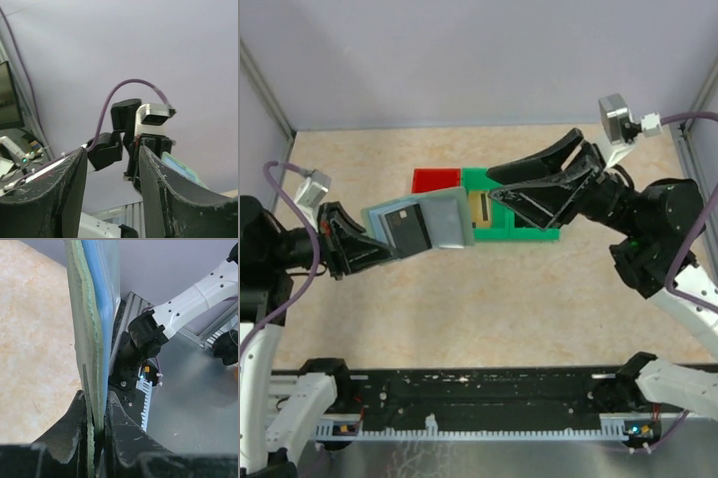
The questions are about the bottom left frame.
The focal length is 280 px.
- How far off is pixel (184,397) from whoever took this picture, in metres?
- The depth is 0.758 metres.
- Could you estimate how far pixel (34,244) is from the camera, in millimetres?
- The camera is 866 millimetres from pixel (34,244).
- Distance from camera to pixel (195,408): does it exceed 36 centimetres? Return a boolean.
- true
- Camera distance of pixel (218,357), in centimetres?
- Roughly 96.1 centimetres.
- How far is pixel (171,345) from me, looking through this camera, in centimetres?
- Approximately 87.5 centimetres.
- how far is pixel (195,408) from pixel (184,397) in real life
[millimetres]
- It comes to 40 millimetres.
